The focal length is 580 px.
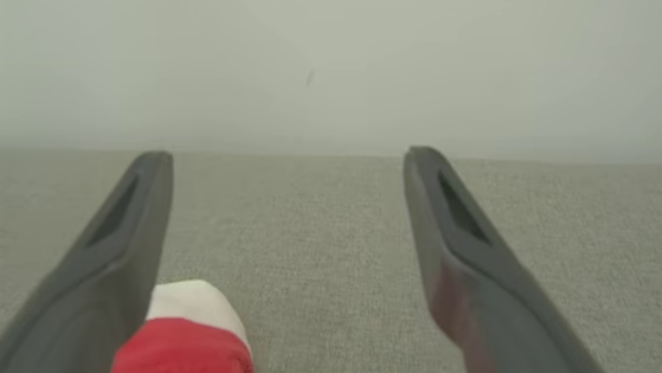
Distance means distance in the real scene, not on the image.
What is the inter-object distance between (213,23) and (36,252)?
299 mm

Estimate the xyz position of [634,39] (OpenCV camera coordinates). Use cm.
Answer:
(25.7, -12.6, 49.9)

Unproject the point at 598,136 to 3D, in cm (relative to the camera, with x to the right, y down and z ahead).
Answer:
(24.7, -4.7, 54.9)

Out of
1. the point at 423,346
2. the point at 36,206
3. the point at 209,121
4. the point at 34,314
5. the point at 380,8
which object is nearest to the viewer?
the point at 34,314

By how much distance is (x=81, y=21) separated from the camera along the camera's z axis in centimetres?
55.8

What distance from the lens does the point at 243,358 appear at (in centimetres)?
22.6

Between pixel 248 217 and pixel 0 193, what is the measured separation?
16.9cm

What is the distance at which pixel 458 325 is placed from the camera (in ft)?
0.27

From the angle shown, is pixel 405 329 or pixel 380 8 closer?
pixel 405 329

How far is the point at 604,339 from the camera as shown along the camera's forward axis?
0.889 ft

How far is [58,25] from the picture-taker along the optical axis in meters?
0.56

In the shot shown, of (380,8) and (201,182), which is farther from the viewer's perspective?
(380,8)

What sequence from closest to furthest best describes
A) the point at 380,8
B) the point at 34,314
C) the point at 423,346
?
1. the point at 34,314
2. the point at 423,346
3. the point at 380,8

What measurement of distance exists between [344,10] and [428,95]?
0.369 feet

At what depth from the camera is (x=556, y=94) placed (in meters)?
0.53

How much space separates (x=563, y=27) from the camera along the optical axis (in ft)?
1.65

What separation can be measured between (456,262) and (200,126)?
0.55 m

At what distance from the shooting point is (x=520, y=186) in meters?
0.39

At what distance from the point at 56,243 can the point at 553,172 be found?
0.32m

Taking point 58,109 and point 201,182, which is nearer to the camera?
point 201,182

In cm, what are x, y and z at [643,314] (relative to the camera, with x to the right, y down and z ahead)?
(14.6, 6.0, 28.3)

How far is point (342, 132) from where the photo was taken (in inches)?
22.98

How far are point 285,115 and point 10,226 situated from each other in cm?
29.7
